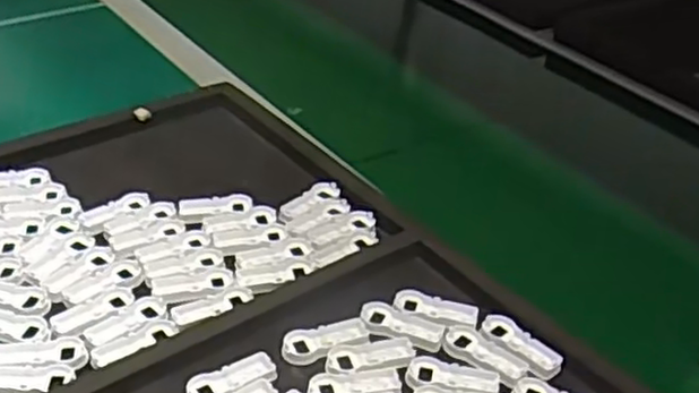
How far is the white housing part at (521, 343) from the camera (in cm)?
50.4
